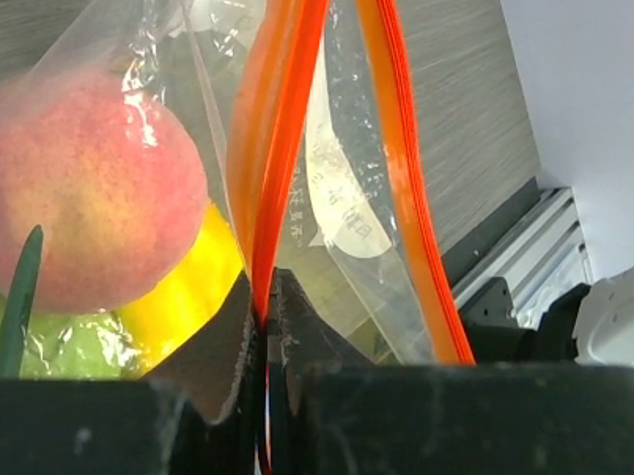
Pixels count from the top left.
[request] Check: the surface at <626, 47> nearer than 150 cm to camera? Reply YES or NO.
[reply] YES.
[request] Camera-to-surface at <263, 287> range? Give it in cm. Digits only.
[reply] 12.5
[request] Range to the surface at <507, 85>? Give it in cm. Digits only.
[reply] 64.1
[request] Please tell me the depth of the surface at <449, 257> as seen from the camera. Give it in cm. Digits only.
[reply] 54.8
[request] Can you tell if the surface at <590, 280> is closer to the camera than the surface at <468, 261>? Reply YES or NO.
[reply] NO.
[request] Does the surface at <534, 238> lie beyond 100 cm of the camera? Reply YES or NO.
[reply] NO.
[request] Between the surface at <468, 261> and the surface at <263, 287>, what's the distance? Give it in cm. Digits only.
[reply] 47.5
